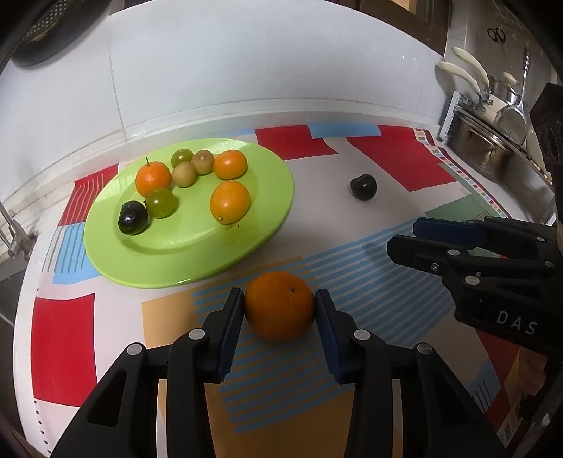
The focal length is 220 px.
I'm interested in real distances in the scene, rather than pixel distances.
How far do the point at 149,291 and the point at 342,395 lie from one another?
15.1cm

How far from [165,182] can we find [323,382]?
8.57 inches

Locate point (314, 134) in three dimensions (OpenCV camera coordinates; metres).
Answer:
(0.055, -0.166, 0.310)

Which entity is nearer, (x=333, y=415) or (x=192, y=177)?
(x=333, y=415)

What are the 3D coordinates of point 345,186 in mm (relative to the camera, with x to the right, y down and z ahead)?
(76, -60, 235)

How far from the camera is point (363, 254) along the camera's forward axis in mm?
172

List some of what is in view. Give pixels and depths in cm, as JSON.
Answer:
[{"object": "orange", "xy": [278, 306], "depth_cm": 10.3}, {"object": "green plate", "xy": [175, 260], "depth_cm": 14.5}, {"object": "loose dark plum", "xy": [363, 186], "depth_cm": 20.7}]

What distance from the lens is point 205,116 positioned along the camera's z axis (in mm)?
263

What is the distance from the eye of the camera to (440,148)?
0.378 m

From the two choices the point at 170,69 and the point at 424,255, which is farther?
the point at 170,69

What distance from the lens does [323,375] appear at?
0.109 metres

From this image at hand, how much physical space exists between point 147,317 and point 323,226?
0.163 m

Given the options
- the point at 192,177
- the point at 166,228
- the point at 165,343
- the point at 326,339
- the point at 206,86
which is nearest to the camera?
the point at 326,339

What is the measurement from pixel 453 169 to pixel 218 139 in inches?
17.67

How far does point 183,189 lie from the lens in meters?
0.212

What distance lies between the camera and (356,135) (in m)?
0.335

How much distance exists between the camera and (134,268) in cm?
13.4

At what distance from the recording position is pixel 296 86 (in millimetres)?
276
